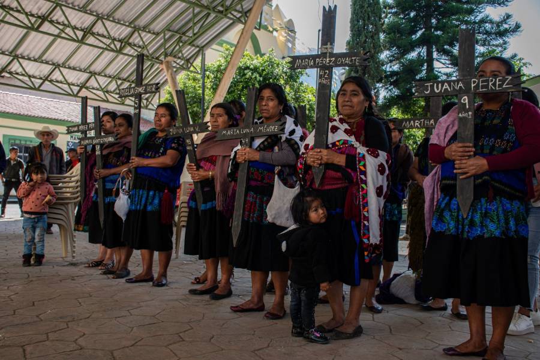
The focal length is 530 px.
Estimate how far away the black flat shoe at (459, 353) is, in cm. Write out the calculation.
Edge pixels: (442, 350), (486, 352)
Actual span across the view ≈ 26.6 cm
Span in the image = √((486 - 442)² + (352 - 350)²) = 44 px
Depth = focal length × actual span / span in the image = 530 × 26.6 / 44 = 320.4 cm
